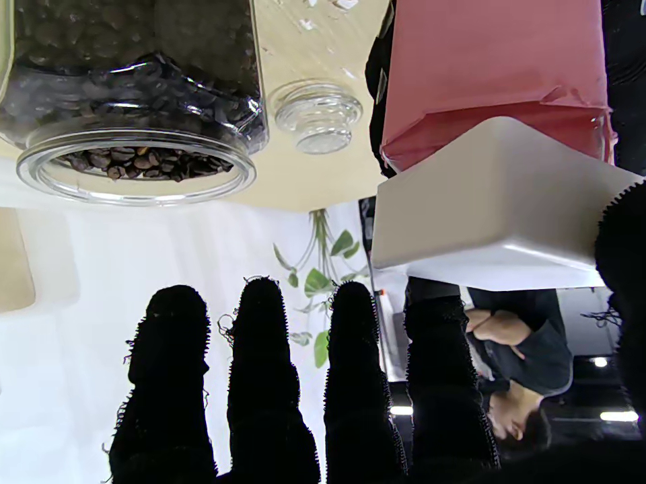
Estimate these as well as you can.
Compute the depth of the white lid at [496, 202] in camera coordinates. About 0.070 meters.
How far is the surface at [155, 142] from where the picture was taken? Approximately 0.148 meters.
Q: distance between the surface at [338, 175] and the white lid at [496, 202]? Roughly 0.633 meters in a straight line.
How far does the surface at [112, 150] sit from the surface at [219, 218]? It's about 0.558 meters.
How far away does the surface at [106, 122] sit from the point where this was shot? Somewhere near 0.143 meters.
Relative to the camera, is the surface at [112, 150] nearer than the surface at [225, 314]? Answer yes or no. yes
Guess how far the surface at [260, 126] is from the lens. Somewhere near 0.180 meters.
